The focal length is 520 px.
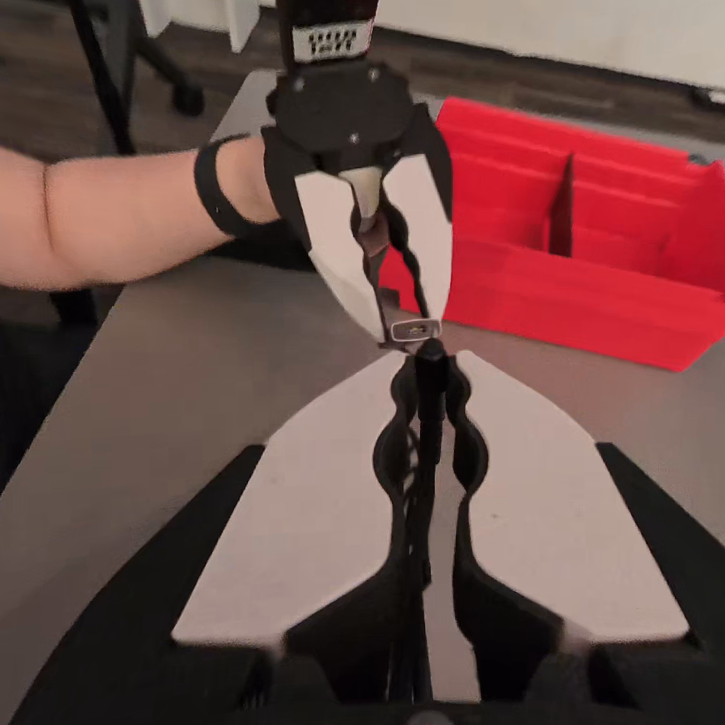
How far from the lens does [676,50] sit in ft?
8.122

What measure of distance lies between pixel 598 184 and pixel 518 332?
0.673 ft

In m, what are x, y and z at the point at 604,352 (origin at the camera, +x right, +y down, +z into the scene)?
(0.220, -0.009, 0.437)

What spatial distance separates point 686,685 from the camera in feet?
0.171

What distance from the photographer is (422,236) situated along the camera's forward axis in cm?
26.0

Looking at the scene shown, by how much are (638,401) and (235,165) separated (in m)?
0.363

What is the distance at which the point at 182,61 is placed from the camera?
237.4cm

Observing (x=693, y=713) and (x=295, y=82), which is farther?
(x=295, y=82)

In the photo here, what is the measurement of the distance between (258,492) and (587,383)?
0.397m

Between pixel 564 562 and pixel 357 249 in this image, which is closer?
pixel 564 562

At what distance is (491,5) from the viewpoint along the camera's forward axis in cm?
250.2

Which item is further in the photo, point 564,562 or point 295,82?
point 295,82

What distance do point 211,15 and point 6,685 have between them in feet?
9.465

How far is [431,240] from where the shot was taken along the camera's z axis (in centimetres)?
25.9

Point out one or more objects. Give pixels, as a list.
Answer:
- usb-c cable (425, 437)

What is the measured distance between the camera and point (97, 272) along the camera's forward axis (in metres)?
0.459

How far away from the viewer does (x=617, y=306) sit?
0.387 metres

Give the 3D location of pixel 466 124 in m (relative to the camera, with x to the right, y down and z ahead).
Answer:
(0.109, -0.239, 0.522)
